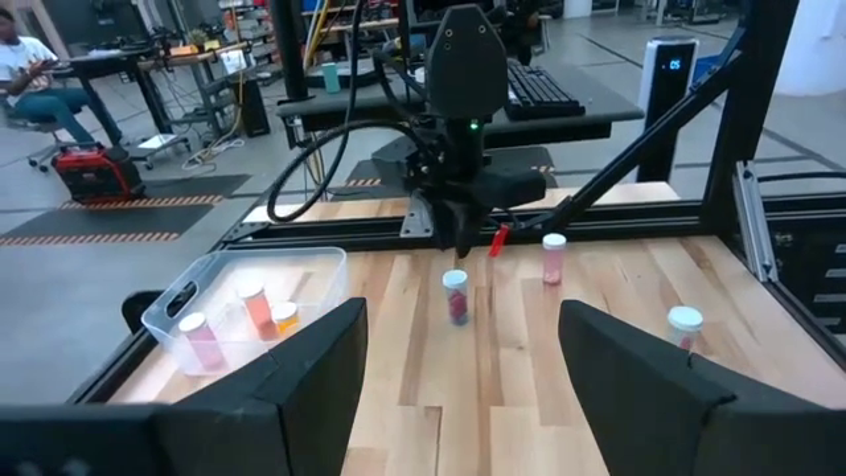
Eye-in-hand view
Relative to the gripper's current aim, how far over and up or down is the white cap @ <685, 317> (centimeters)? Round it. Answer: 22 cm right, then 14 cm down
